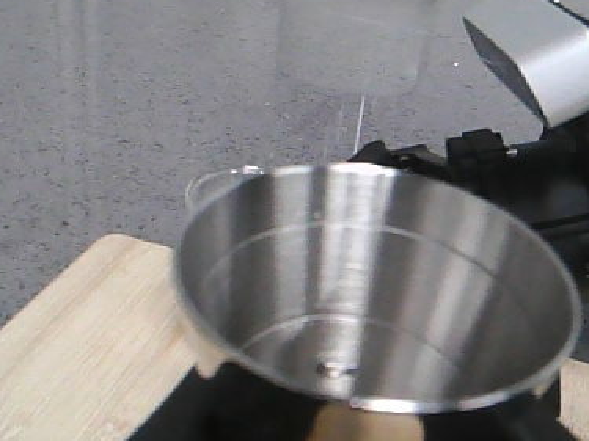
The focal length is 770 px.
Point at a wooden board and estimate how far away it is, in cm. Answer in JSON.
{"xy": [54, 394], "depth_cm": 26.6}
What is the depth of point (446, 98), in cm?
61.9
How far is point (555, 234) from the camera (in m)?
0.270
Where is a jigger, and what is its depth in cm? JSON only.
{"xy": [368, 302], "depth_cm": 11.7}
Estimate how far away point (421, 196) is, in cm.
11.1
